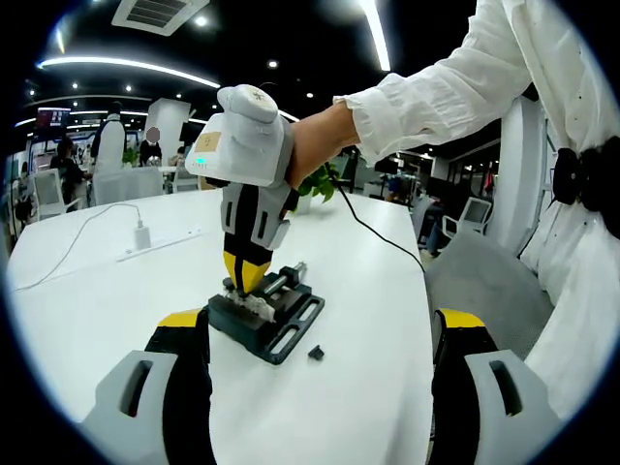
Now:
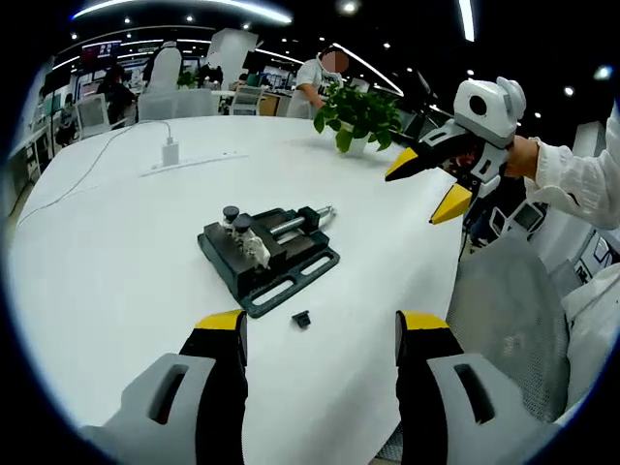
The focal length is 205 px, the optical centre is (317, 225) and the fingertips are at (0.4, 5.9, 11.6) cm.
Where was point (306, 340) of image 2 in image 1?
[325, 369]
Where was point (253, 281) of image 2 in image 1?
[267, 335]
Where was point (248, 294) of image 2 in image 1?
[265, 347]
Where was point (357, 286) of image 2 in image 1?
[348, 318]
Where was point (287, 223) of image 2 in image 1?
[274, 283]
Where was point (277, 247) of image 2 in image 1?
[276, 303]
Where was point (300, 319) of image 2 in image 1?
[315, 353]
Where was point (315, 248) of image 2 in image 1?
[303, 298]
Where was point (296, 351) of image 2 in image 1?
[320, 380]
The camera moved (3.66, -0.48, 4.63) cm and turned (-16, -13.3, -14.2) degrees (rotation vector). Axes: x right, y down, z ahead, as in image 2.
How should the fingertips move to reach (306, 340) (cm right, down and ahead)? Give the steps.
Same point in image 1: (325, 369)
Lens distortion: too large to triangulate
Depth by eye ≈ 18.1 cm
Right of the camera ≈ -1.1 cm
Down from the camera ≈ 11.4 cm
From the fingertips = (right, down, depth) - fingertips = (-1.1, 11.4, 18.1) - (0.4, 5.9, 11.6) = (-1.5, 5.5, 6.5) cm
If I closed now, would that point be between the fingertips? no
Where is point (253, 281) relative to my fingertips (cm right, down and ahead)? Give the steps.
Same point in image 1: (267, 335)
Lens distortion: too large to triangulate
Depth by eye ≈ 19.5 cm
Right of the camera ≈ -6.5 cm
Down from the camera ≈ 5.6 cm
From the fingertips = (right, down, depth) - fingertips = (-6.5, 5.6, 19.5) - (0.4, 5.9, 11.6) = (-6.9, -0.3, 7.9) cm
If I closed now, would that point be between the fingertips? no
